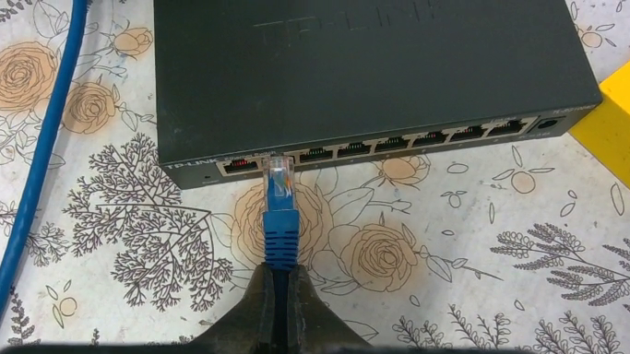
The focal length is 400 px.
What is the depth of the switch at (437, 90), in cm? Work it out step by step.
Real size: about 15.9 cm
Edges: (156, 94), (598, 88)
Size in the image = sqrt((598 - 156)^2 + (94 - 88)^2) = 442 px
Distance from the camera = focal length * real size / size in the image = 400 * 15.9 / 442 = 14.4 cm
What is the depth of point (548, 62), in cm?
14.2
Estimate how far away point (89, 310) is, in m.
0.157
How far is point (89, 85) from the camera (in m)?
0.185
